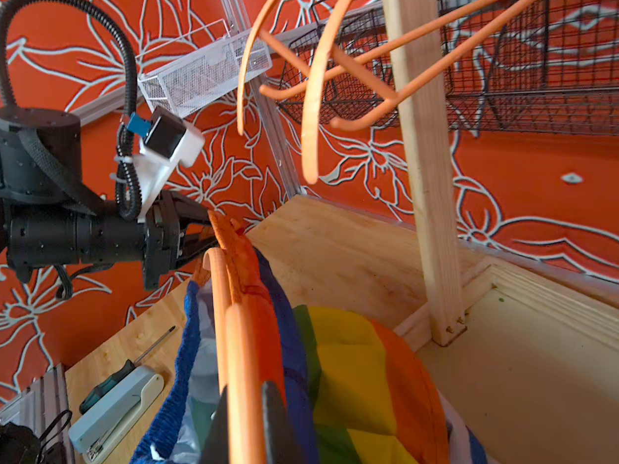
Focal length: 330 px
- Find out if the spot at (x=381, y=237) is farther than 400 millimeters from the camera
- Yes.
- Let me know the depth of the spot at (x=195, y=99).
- 603 millimeters.
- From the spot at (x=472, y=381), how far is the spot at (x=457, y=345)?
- 50 millimeters.
